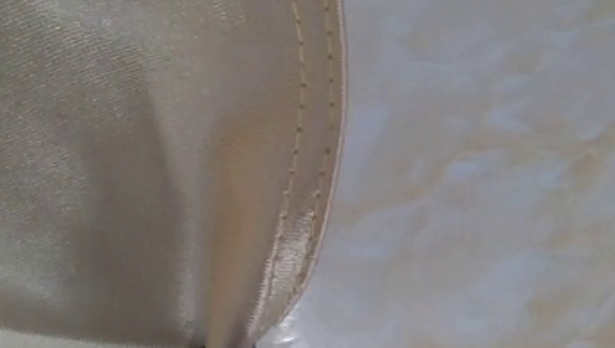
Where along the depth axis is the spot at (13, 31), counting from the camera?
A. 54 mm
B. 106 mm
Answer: B
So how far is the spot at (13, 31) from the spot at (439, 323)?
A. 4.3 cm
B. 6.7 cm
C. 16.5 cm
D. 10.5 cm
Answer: D
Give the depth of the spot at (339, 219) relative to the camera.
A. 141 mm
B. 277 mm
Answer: A
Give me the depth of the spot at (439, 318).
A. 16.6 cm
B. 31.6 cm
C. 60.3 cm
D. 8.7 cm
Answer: A
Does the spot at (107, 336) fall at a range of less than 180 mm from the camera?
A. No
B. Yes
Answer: B
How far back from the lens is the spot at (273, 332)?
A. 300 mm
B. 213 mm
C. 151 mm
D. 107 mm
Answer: C
